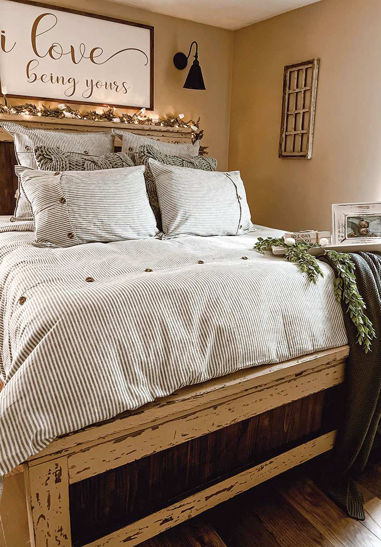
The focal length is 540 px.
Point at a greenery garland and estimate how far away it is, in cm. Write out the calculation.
Position in the image: (340, 282)
Opposite edges: (258, 237), (375, 332)
Span in pixels = √((375 − 258)² + (332 − 237)²) = 151 px
True span ≈ 65.8 cm
Distance from the camera = focal length × true span ÷ span in pixels = 540 × 65.8 ÷ 151 = 235.3 cm
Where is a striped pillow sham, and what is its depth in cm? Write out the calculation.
Position in the image: (88, 205)
Opposite edges: (30, 203), (151, 209)
Span in pixels = √((151 − 30)² + (209 − 203)²) = 121 px
True span ≈ 62.4 cm
Distance from the camera = focal length × true span ÷ span in pixels = 540 × 62.4 ÷ 121 = 278.5 cm
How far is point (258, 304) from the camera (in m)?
2.175
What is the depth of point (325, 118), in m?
3.899
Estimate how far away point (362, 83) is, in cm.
359.9
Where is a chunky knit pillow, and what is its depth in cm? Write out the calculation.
Position in the image: (77, 163)
Opposite edges: (35, 157), (134, 164)
Span in pixels = √((134 − 35)² + (164 − 157)²) = 99 px
True span ≈ 55.5 cm
Distance from the camera = focal length × true span ÷ span in pixels = 540 × 55.5 ÷ 99 = 302.7 cm
